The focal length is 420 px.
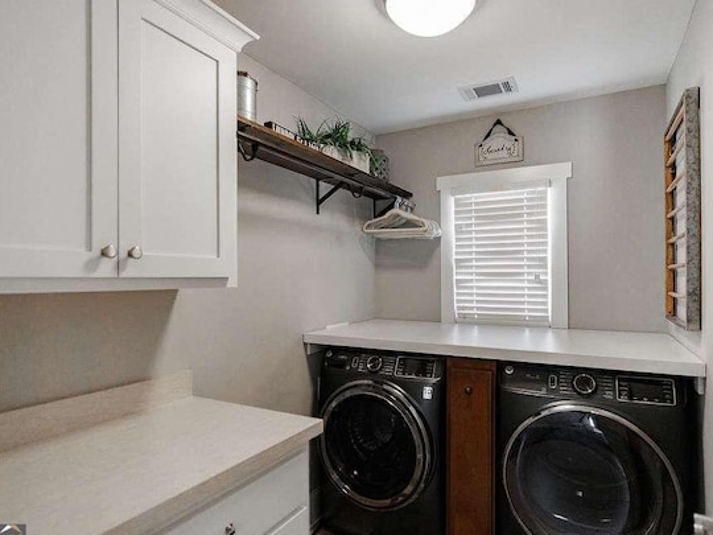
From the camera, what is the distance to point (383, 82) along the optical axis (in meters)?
2.33

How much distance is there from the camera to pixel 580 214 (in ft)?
8.40

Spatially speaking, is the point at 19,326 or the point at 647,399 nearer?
the point at 19,326

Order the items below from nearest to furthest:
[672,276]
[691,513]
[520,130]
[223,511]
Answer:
[223,511], [691,513], [672,276], [520,130]

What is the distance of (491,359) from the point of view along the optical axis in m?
1.94

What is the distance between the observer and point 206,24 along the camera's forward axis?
1.33 m

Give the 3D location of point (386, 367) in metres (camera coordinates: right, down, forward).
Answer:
(0.15, 0.52, 2.14)

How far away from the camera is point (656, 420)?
1597 mm

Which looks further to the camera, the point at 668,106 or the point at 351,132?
the point at 351,132

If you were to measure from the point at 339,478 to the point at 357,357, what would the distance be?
647 millimetres

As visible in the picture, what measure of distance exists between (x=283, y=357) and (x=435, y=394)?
0.80 m

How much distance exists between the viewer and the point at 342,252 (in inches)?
109

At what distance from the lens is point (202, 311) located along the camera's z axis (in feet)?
5.76

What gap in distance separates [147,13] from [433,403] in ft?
6.07

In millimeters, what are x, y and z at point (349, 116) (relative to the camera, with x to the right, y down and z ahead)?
(-45, -1011, 2813)

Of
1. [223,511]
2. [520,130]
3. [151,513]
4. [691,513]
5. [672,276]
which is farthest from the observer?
[520,130]

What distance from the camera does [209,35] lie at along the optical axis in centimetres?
135

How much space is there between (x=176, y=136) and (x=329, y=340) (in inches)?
53.4

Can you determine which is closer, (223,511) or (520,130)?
(223,511)

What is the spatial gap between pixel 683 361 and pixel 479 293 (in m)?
1.34

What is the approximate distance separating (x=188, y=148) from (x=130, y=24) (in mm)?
337

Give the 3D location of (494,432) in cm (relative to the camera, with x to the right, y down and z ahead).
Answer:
(64, 76, 191)

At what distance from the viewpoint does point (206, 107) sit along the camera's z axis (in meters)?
1.35
